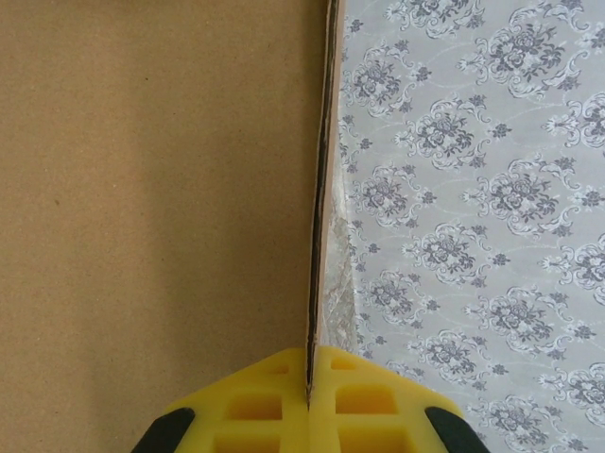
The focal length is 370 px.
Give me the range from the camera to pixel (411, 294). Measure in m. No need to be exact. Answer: around 0.40 m
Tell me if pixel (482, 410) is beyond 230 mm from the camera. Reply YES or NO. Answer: YES
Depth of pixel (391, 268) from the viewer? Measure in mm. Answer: around 409 mm
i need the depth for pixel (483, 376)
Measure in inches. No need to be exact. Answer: around 15 in
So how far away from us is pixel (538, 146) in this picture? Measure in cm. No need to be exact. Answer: around 30 cm
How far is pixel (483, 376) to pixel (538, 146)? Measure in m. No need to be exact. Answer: around 0.23 m
